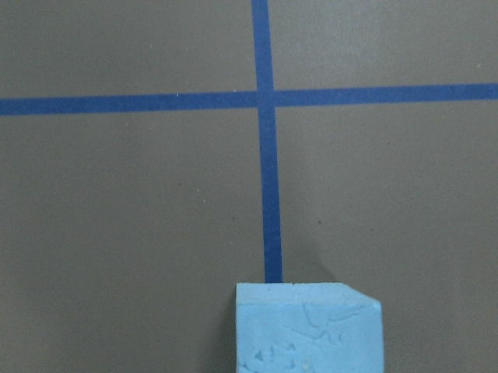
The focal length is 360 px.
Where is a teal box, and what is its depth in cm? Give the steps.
Position in the image: (313, 328)
Edge pixels: (236, 327), (381, 327)
Size in the image = 381 - 236 = 145 px
Physical size: about 5.6 cm
Depth = focal length * physical size / size in the image = 360 * 5.6 / 145 = 13.9 cm
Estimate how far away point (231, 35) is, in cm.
21.4
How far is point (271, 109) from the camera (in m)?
0.209
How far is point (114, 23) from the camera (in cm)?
21.3
